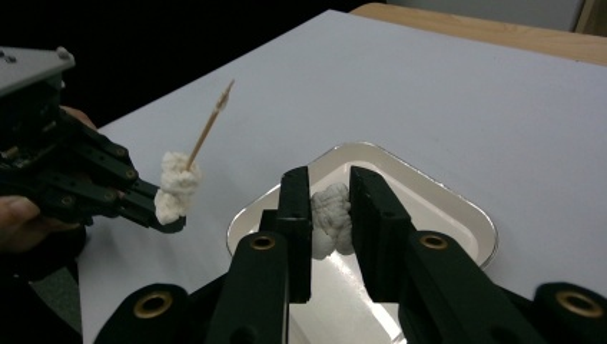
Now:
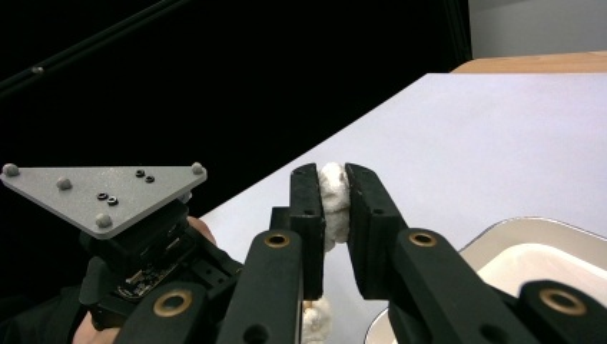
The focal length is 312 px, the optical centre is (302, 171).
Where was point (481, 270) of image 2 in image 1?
[325, 176]
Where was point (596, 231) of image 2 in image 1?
[400, 151]
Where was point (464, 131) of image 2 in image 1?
[344, 69]
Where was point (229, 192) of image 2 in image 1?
[129, 111]
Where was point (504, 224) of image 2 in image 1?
[345, 144]
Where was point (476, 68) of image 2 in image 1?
[370, 12]
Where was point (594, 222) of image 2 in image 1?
[402, 146]
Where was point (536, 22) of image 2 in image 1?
out of view
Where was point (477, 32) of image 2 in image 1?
out of view
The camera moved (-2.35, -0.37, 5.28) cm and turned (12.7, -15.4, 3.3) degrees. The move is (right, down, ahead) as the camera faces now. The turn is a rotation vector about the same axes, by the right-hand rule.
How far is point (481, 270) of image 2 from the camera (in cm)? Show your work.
Same point in image 1: (325, 176)
Lens distortion: small
Corrected for the turn = (325, 176) rotated by (-12.7, 15.4, -3.3) degrees = (418, 245)
Shift in x = 418 − 481 = -63 px
Pixels from centre = 418 − 302 = 116 px
Depth = (focal length × move right − pixels from centre × move ahead) ÷ shift = (312 × (-2.35) − 116 × 5.28) ÷ (-63) = (-733.2 − 612.48) ÷ (-63) = -1345.68 ÷ (-63) = 21.4 cm
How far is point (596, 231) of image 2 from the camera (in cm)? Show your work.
Same point in image 1: (400, 151)
Lens distortion: small
Corrected for the turn = (400, 151) rotated by (-12.7, 15.4, -3.3) degrees = (506, 214)
Shift in x = 506 − 596 = -90 px
Pixels from centre = 506 − 302 = 204 px
Depth = (focal length × move right − pixels from centre × move ahead) ÷ shift = (312 × (-2.35) − 204 × 5.28) ÷ (-90) = (-733.2 − 1077.12) ÷ (-90) = -1810.32 ÷ (-90) = 20.1 cm
